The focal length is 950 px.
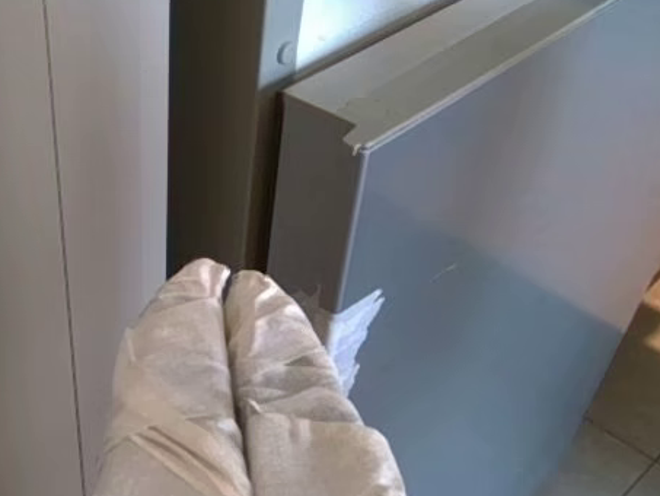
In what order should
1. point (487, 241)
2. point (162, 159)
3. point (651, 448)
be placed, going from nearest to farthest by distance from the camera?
point (162, 159), point (487, 241), point (651, 448)

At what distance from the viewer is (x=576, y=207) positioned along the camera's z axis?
73.4 centimetres

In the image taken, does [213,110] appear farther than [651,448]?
No

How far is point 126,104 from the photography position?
420 mm

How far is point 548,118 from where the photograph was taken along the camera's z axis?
60.0 centimetres

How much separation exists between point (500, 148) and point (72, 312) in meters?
0.255

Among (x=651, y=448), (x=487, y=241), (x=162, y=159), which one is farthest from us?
(x=651, y=448)

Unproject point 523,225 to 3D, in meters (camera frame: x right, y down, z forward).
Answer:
(0.120, -0.013, 0.662)

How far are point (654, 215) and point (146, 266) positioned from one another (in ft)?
1.957

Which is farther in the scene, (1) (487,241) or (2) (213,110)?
(1) (487,241)

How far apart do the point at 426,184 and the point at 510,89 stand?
2.83 inches

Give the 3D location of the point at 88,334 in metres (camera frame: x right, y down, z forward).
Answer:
(-0.126, 0.044, 0.478)

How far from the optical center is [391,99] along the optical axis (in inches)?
18.53

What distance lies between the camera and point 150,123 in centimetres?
44.0

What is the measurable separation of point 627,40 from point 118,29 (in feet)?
1.186

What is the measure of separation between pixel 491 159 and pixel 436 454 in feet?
1.024

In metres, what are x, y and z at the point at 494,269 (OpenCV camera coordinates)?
(0.103, 0.016, 0.664)

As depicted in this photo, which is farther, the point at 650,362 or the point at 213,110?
the point at 650,362

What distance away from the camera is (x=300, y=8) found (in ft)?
1.521

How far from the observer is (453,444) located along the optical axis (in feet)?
2.658

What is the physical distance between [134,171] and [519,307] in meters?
0.391

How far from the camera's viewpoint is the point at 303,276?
0.497 meters

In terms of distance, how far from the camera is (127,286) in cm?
48.5
